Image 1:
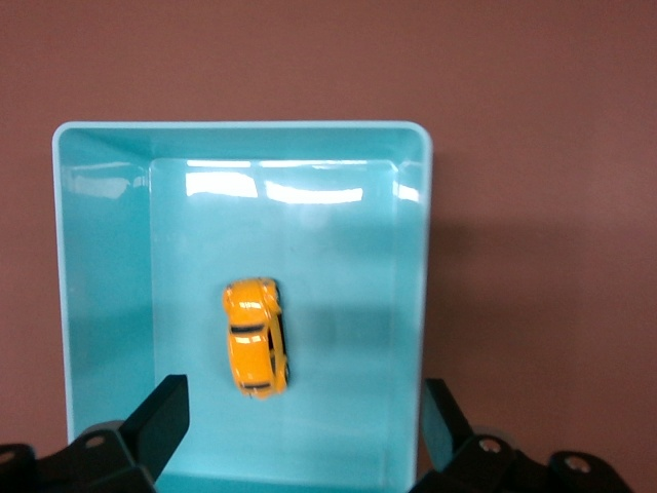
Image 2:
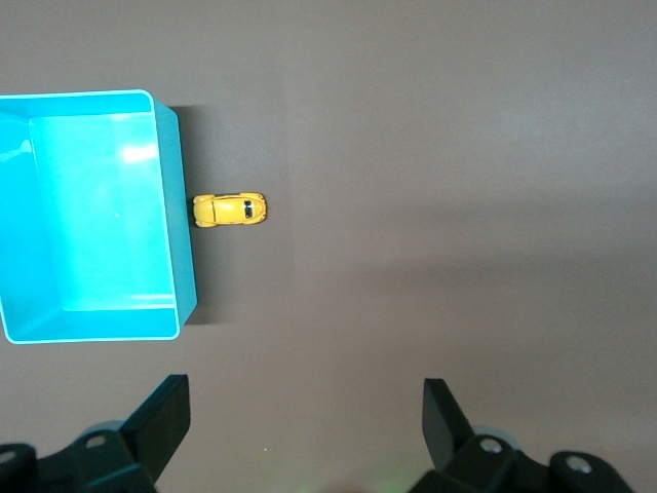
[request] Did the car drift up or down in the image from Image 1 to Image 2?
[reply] up
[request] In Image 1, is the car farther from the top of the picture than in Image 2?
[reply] yes
